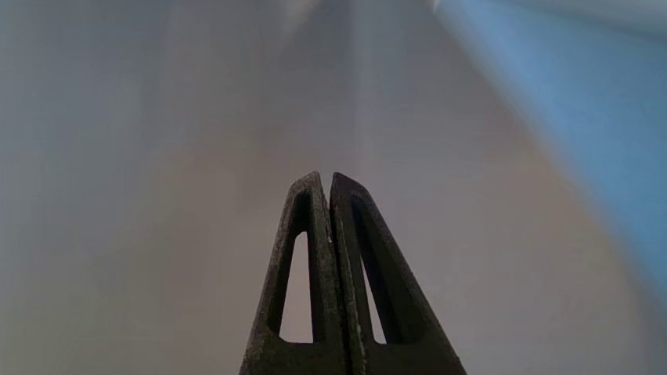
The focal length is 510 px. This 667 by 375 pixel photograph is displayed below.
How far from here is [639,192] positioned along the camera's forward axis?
2.313ft

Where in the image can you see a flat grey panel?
(134, 197)

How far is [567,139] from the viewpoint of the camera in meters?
0.62

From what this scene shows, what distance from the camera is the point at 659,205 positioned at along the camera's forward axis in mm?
728

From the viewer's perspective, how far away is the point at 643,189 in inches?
27.82

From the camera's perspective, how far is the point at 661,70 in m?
0.66
